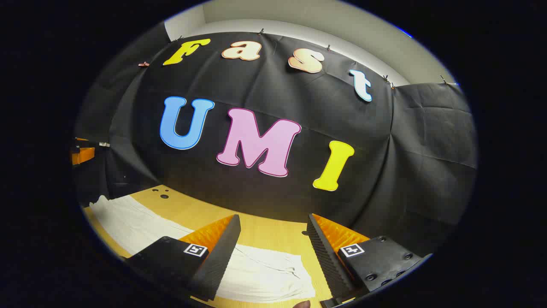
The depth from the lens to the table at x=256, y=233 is 0.579 metres.
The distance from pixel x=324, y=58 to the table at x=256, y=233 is 1.270 metres.
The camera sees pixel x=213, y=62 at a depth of 0.578 metres.
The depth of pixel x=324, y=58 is 0.652 metres.
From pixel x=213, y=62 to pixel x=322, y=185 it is 1.099 metres.
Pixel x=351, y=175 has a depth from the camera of 0.787 metres.
